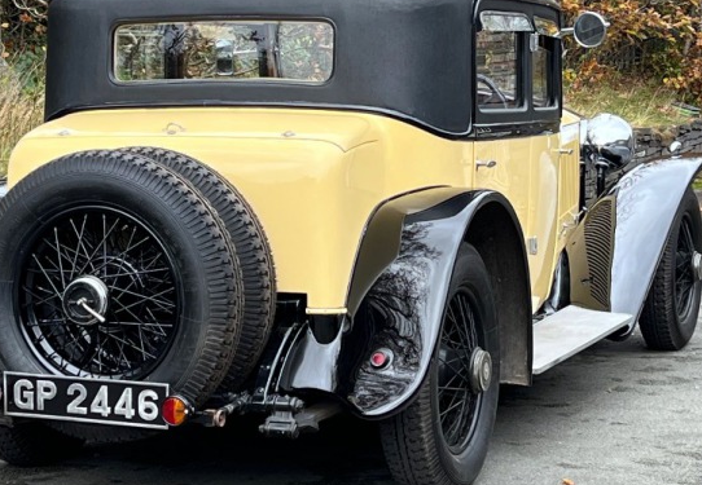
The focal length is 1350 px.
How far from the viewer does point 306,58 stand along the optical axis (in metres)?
4.91

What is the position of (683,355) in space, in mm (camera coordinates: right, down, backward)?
(1658, 562, -6779)

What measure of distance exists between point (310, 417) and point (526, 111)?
206cm

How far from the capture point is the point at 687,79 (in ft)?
52.8

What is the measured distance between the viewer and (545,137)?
19.4ft

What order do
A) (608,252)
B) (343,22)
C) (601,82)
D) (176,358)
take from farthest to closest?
1. (601,82)
2. (608,252)
3. (343,22)
4. (176,358)

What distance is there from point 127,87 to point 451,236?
144 cm

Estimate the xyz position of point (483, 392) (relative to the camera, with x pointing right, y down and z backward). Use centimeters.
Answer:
(46, 52, -471)

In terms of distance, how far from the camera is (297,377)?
13.5ft

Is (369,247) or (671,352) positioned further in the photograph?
(671,352)

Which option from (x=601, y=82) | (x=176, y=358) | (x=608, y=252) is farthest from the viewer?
(x=601, y=82)

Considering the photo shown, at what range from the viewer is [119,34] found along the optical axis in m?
5.09

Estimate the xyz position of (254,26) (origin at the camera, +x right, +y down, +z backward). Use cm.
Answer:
(-36, -80, -497)

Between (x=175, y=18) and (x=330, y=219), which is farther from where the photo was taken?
(x=175, y=18)

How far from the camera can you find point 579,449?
512cm

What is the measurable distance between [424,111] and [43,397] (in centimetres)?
171

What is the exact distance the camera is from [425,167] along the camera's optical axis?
481 cm

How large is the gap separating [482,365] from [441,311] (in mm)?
464

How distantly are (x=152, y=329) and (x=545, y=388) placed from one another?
259 cm

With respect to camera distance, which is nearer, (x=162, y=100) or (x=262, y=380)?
(x=262, y=380)

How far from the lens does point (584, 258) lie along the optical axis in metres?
6.38

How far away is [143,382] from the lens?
3944mm

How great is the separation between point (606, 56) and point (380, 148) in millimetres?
13238
